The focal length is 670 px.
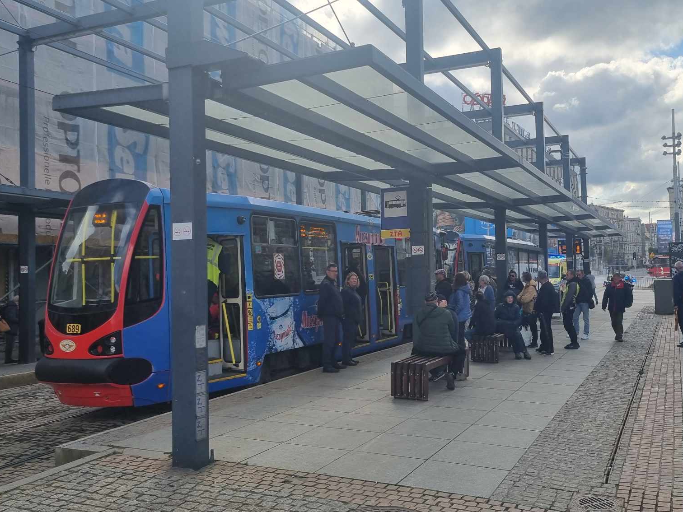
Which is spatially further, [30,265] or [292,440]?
[30,265]

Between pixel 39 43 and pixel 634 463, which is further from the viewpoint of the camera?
pixel 39 43

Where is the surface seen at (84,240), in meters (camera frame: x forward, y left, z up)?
(8.72, 3.29, 0.20)

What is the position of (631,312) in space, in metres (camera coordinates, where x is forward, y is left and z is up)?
(25.98, -11.52, -2.25)

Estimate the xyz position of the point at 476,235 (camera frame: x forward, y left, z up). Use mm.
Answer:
(23839, -4862, 742)

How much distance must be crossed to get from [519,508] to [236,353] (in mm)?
6159

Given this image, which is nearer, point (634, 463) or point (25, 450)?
point (634, 463)

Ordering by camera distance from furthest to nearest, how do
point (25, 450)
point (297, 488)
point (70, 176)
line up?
point (70, 176)
point (25, 450)
point (297, 488)

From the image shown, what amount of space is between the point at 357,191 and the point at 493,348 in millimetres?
21561

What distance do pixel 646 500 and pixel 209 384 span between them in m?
6.35

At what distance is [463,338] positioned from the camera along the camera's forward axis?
11666 millimetres

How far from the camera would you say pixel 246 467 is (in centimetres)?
614

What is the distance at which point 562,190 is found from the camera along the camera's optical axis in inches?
614

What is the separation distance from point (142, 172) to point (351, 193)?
519 inches

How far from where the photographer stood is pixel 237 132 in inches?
376

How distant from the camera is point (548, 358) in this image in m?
12.7

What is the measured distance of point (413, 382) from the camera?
8.86m

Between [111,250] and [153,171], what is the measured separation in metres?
13.5

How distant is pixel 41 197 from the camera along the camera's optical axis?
12.5 m

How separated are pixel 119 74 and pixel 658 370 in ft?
54.3

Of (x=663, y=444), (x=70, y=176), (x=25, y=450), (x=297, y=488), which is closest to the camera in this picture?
(x=297, y=488)

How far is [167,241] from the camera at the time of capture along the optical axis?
8749 mm

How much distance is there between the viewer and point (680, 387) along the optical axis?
952 cm
